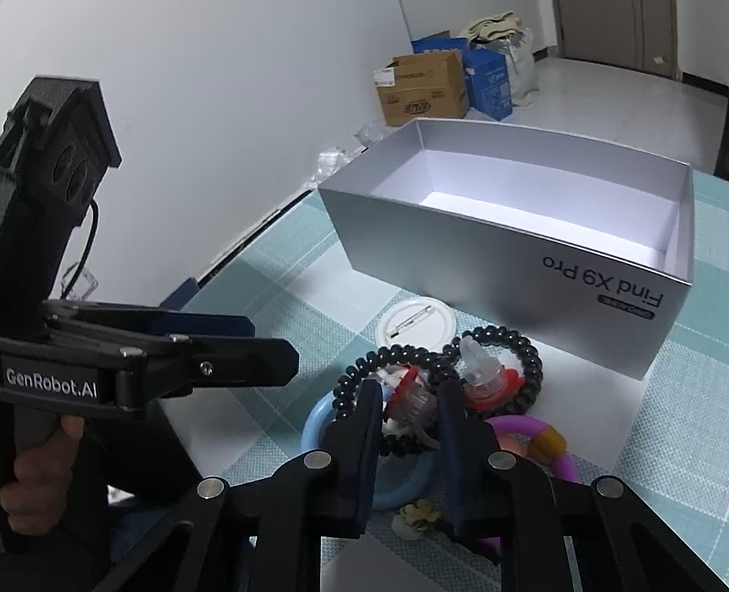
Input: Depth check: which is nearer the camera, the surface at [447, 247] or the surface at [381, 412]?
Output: the surface at [381, 412]
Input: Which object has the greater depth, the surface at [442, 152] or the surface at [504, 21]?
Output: the surface at [504, 21]
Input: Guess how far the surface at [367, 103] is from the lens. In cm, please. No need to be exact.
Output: approx. 112 cm
